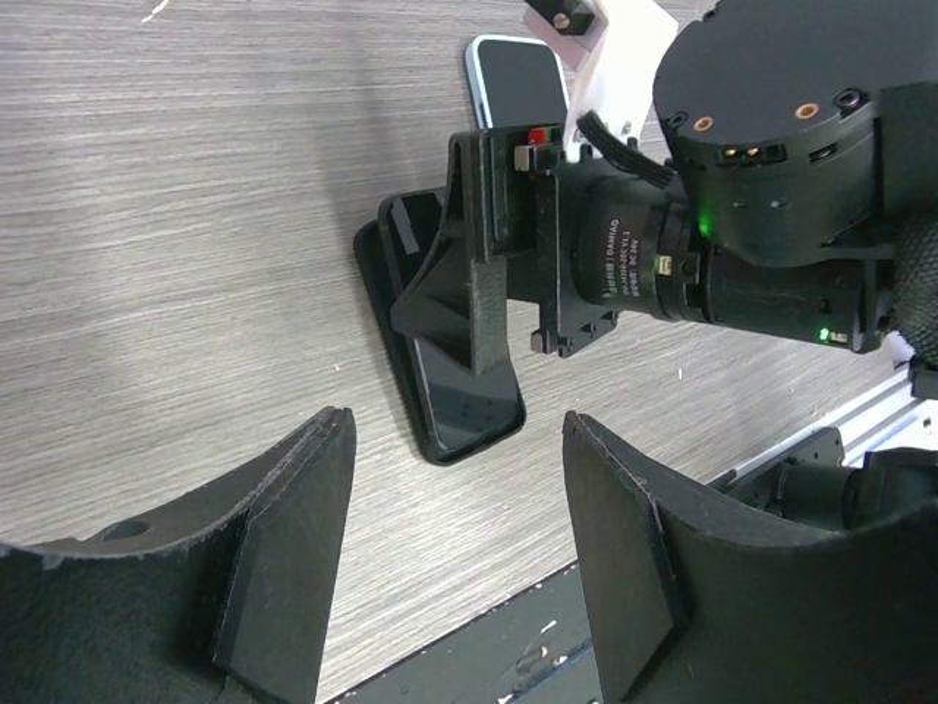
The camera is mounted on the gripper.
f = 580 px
**Question:** Looking at the image, is the phone at (516,74) situated on the gripper's left or right?
**Answer:** Right.

**Question:** if the hand moves 0.15 m straight ahead, does it still fall short of the phone at (516,74)
Answer yes or no.
**Answer:** Yes.

